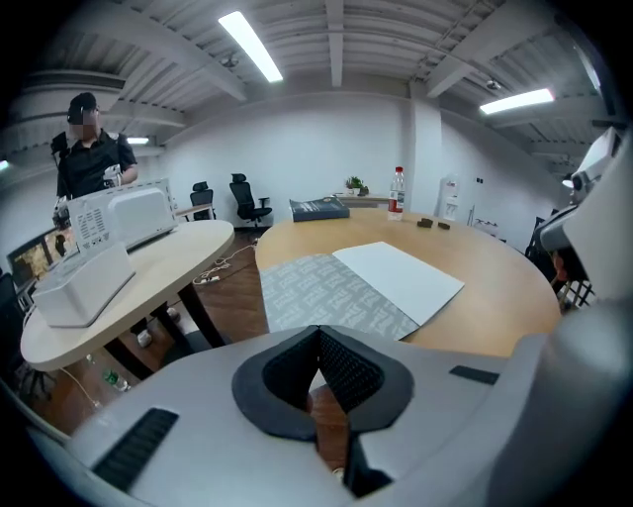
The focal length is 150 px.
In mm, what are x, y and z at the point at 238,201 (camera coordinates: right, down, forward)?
(-1428, -932, 2428)

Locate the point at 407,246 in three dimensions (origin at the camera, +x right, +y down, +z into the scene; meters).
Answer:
(0.233, -0.019, 0.355)

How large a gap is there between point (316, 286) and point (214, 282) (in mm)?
1676

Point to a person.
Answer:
[92, 150]

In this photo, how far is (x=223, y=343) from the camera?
671 millimetres

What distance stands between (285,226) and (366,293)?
43.1cm

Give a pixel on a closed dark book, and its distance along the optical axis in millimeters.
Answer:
(318, 208), 652 millimeters

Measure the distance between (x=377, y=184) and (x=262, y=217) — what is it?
240.0cm

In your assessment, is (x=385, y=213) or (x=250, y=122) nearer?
(x=385, y=213)

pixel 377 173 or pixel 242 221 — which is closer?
pixel 377 173

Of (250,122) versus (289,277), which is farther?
(250,122)

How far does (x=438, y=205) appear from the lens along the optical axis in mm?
2507

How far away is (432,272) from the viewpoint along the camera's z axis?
239 mm

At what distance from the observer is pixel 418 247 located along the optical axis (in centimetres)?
34.7

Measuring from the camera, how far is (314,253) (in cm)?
32.8

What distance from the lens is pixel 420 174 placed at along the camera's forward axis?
2151mm

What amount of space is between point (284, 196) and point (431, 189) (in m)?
2.814

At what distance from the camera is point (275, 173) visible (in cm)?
261.9

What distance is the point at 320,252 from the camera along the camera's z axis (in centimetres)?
32.9
